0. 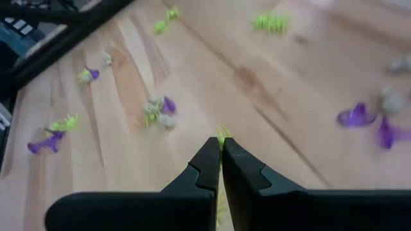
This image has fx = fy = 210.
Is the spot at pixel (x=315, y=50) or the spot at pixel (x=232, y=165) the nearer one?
The spot at pixel (x=232, y=165)

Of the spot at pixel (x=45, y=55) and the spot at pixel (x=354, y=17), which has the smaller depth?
The spot at pixel (x=354, y=17)

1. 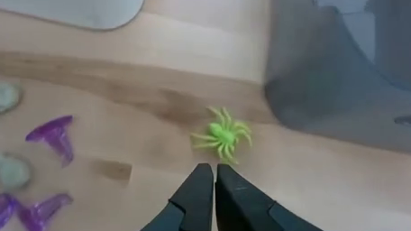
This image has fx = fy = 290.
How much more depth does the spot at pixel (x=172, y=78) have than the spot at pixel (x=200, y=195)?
3.4 inches

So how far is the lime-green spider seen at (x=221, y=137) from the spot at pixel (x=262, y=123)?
1.0 inches

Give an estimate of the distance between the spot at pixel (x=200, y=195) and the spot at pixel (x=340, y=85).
2.9 inches

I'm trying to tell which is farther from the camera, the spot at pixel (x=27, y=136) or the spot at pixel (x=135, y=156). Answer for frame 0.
The spot at pixel (x=27, y=136)

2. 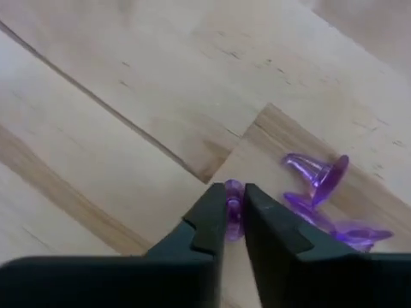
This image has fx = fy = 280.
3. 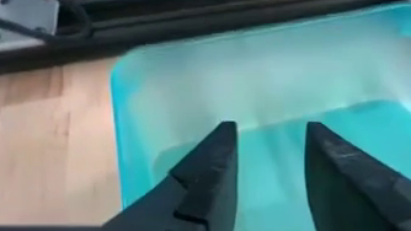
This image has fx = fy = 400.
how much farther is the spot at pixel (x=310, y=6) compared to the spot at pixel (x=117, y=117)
5.4 inches

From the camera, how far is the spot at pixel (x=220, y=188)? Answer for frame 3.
2.8 inches

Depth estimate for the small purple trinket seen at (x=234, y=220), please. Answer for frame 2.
4.3 inches

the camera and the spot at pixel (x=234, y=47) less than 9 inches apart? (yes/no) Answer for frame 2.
Yes

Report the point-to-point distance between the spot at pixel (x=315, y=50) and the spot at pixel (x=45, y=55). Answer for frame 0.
20.5 inches

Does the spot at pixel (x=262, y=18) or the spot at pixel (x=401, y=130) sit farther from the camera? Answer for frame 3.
The spot at pixel (x=262, y=18)

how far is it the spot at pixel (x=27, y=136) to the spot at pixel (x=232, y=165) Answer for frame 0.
16.0 inches

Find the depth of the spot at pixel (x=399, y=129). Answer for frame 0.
5.7 inches

